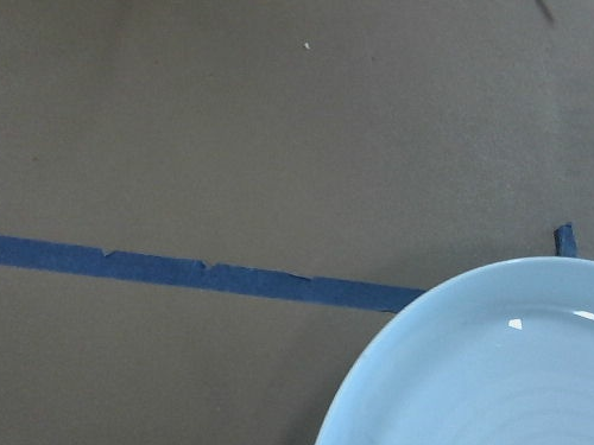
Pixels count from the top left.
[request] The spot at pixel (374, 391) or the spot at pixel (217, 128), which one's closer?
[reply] the spot at pixel (374, 391)
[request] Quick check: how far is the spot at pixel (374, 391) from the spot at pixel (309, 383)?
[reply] approximately 23 millimetres
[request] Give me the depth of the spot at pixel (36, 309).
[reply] approximately 171 millimetres
